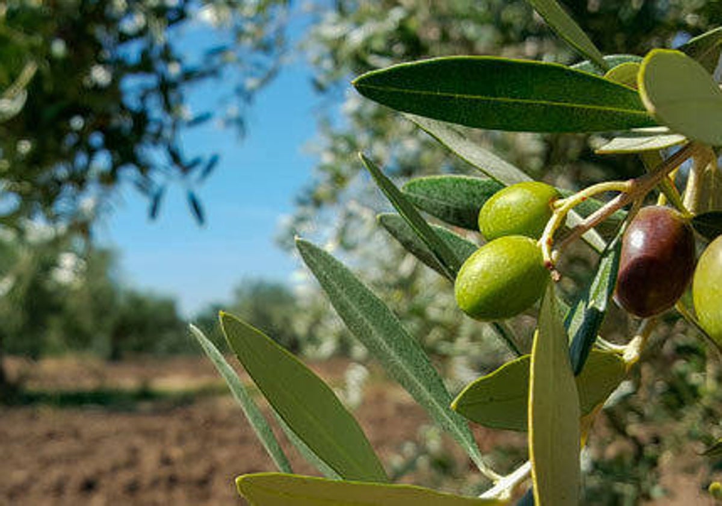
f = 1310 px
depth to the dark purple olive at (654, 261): 261mm
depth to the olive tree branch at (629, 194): 256mm
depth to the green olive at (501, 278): 240mm
